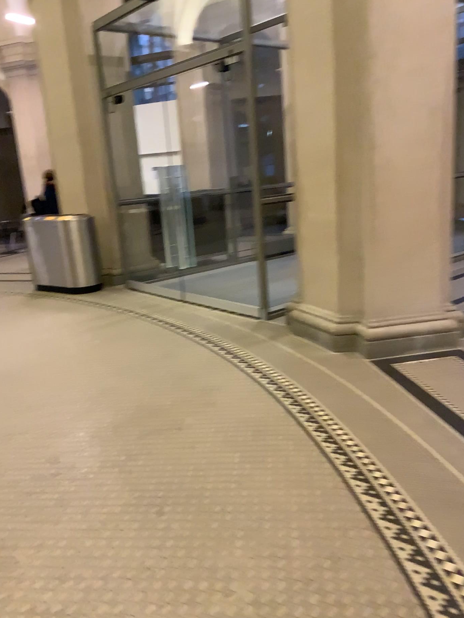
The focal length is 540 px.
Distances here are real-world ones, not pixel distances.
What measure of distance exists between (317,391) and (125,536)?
1.66 metres

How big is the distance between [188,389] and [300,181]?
1.85 m

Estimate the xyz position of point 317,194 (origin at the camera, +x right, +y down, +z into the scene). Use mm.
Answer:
(658, -877, 4113)

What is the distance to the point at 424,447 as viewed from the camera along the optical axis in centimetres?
270

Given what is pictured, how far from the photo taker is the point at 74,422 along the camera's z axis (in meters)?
3.27

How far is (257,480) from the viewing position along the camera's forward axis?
2.53m

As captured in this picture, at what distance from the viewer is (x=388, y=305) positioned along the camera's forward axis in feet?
13.3

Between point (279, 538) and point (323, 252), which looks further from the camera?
point (323, 252)

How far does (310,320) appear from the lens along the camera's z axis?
4.42m

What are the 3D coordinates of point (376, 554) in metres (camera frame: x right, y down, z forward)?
(0.53, 0.90, 2.00)

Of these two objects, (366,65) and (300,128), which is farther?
(300,128)

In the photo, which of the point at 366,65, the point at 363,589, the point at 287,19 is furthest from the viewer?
the point at 287,19

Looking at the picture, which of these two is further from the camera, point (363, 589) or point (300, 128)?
point (300, 128)

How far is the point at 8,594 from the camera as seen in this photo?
1941mm

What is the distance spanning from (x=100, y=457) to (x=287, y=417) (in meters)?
1.08

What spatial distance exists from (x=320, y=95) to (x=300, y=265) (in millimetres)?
1317

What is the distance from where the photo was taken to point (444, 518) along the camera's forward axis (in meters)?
2.17

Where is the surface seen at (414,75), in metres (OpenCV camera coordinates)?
(1.24, -1.59, 3.66)

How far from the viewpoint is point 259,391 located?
3.54 m

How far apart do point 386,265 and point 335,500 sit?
2.11 metres

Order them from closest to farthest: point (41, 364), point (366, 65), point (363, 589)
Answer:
1. point (363, 589)
2. point (366, 65)
3. point (41, 364)

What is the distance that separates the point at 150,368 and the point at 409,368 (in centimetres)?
187

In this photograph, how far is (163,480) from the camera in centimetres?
258
